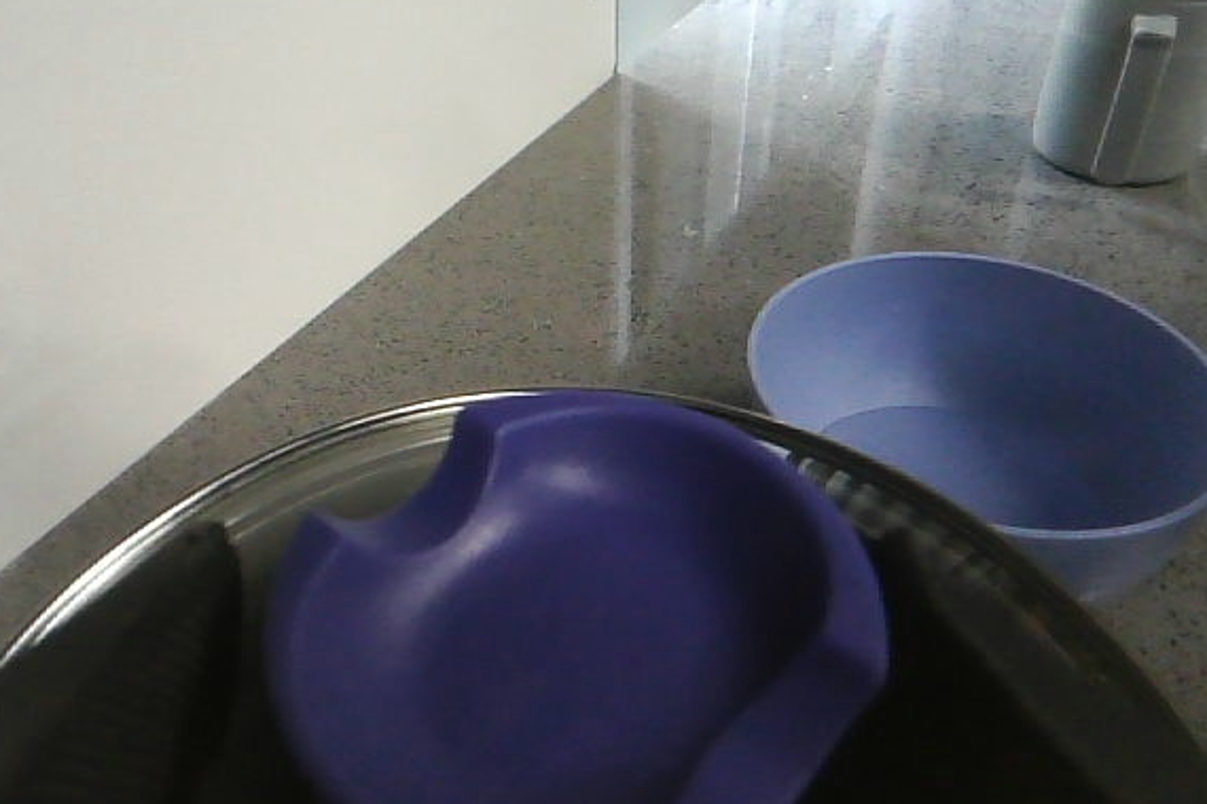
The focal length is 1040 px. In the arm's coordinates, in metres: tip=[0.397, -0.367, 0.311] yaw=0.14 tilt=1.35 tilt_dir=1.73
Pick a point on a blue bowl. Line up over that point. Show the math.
Blue bowl: at (1009, 384)
Going straight down, the gripper lands at: (544, 601)
Offset right in the picture ≈ 0.172 m
Offset up in the picture ≈ 0.246 m
Picture right, in the arm's axes = (cos(yaw), sin(yaw)) = (cos(0.14), sin(0.14)) = (0.990, 0.140)
Picture up, in the arm's axes = (-sin(yaw), cos(yaw)) = (-0.140, 0.990)
Move = offset right × picture right + offset up × picture up = 0.172 × (0.990, 0.140) + 0.246 × (-0.140, 0.990) = (0.136, 0.268) m
Goal = tip + move = (0.397, -0.367) + (0.136, 0.268) = (0.533, -0.099) m
Distance to move = √(0.136² + 0.268²) = 0.301 m
Lined up before moving (within 0.02 m)? 0.301 ≥ 0.02, so no
